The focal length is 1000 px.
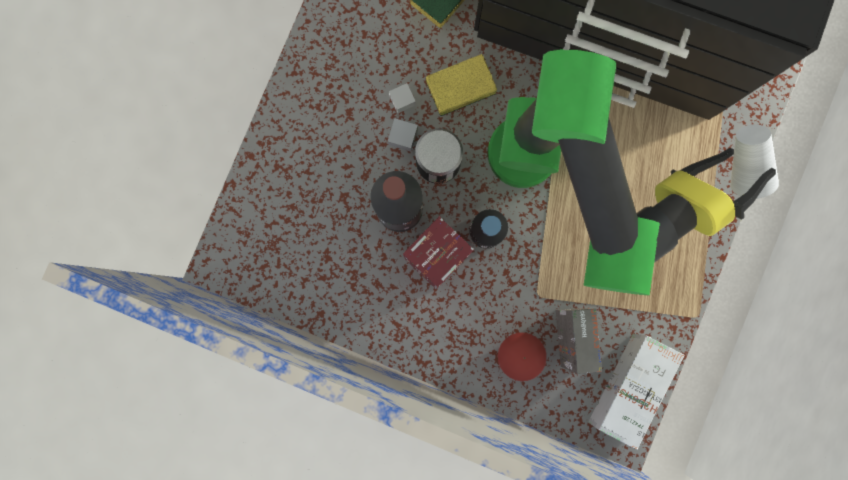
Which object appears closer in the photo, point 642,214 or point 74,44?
point 642,214

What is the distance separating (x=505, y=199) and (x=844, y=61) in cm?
132.7

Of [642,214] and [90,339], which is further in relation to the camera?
[90,339]

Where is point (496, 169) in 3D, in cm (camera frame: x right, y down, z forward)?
(11.7, -11.4, 162.0)

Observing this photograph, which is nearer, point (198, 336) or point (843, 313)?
point (198, 336)

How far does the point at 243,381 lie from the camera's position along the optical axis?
247.7 cm

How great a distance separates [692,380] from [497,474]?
533mm

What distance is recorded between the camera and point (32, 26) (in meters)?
2.537

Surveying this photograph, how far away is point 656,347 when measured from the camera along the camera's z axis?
5.033 ft

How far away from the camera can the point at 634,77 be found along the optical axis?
5.141 ft

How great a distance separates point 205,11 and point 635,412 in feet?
5.177

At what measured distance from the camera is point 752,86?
141.0 centimetres

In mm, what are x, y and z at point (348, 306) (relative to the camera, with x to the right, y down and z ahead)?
(-123, 109, 1642)

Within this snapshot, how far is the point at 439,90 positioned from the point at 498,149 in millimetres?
136

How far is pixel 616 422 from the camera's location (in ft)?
5.009

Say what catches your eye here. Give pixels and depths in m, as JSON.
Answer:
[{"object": "cup", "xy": [753, 160], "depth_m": 1.383}, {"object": "box", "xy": [636, 389], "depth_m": 1.530}]

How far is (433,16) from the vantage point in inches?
64.56

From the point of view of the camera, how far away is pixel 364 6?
5.495ft
